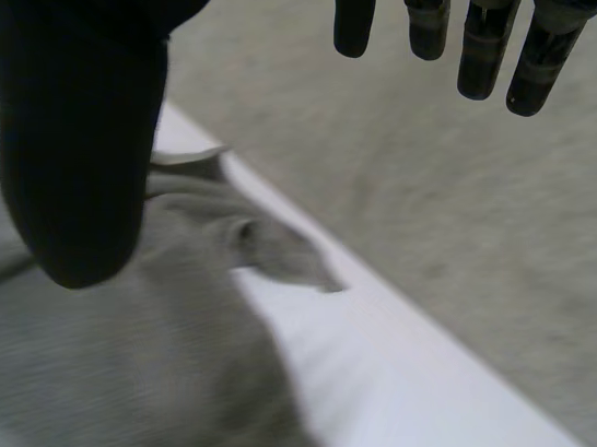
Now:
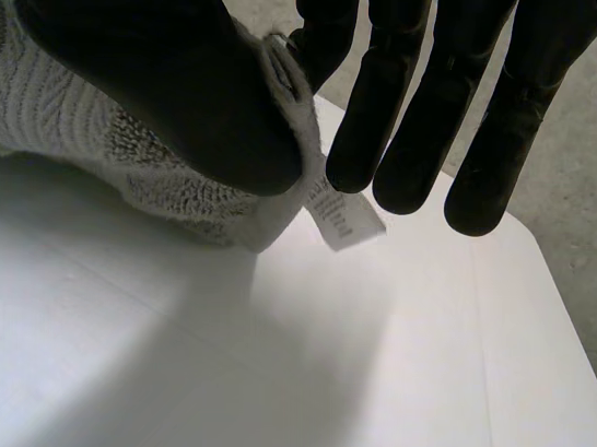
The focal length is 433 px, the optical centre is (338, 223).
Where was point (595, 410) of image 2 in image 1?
out of view
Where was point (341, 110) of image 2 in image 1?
[452, 340]
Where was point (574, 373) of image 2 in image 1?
out of view
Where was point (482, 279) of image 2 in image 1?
out of view
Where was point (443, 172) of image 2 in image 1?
[552, 420]
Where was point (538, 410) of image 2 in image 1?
out of view
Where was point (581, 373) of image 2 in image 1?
out of view
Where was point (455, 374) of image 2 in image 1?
out of view
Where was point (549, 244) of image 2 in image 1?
out of view
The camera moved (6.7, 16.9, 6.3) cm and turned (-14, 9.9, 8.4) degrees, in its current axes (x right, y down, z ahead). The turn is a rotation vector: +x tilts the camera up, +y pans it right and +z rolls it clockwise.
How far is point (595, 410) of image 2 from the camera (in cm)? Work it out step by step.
Same point in image 1: out of view, so can't triangulate
Estimated depth ≈ 33.0 cm
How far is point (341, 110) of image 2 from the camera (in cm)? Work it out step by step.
Same point in image 1: (452, 340)
Lens distortion: small
With the camera's turn undone = (452, 340) rotated by (14, -9.9, -8.4) degrees = (380, 218)
Disparity in y = 218 − 110 = 108 px
Pixels from centre = 218 − 223 = -5 px
Depth = (focal length × move down − pixels from centre × move ahead) / disparity = (433 × 16.9 − (-5) × 6.3) / 108 = (7317.7 − (-31.5)) / 108 = 7349.2 / 108 = 68.0 cm
